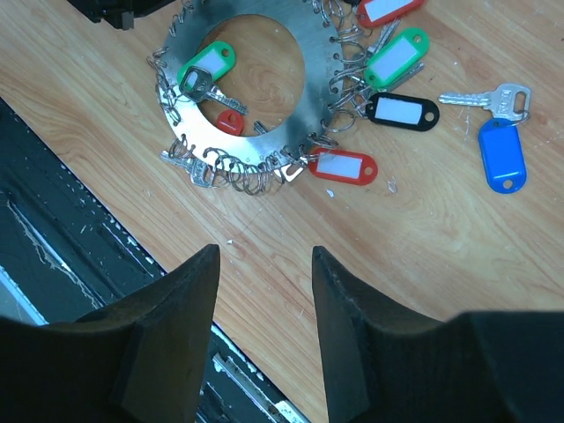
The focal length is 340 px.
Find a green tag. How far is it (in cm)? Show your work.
Location: (408, 48)
Opposite edges: (386, 45), (406, 69)
Size in the image = sqrt((406 - 386)**2 + (69 - 45)**2) = 31 px
True size ~ 2.2 cm
Distance = focal length * true size / size in the image = 340 * 2.2 / 31 = 24.1 cm
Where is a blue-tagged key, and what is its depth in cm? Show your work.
Location: (498, 137)
Opposite edges: (495, 119), (510, 193)
Size in the image = sqrt((510 - 495)**2 + (193 - 119)**2) = 76 px
True size ~ 4.8 cm
Distance = focal length * true size / size in the image = 340 * 4.8 / 76 = 21.5 cm
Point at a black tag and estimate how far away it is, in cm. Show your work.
Location: (418, 114)
Opposite edges: (367, 106), (439, 117)
Size in the image = sqrt((439 - 367)**2 + (117 - 106)**2) = 73 px
True size ~ 4.8 cm
Distance = focal length * true size / size in the image = 340 * 4.8 / 73 = 22.4 cm
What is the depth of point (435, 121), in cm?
22.9
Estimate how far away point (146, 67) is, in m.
0.285
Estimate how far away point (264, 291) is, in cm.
26.2
